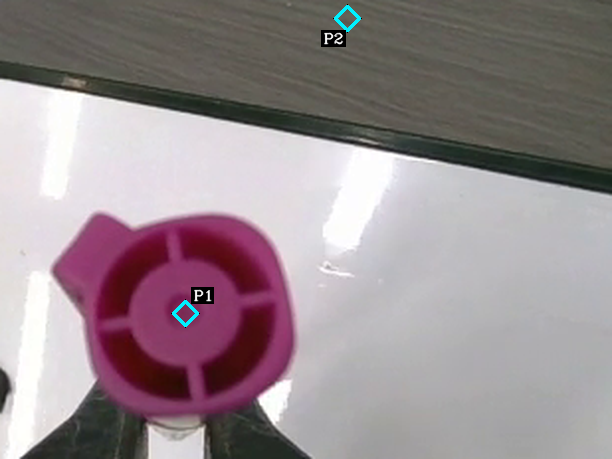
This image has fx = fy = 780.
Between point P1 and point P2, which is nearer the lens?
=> Point P1
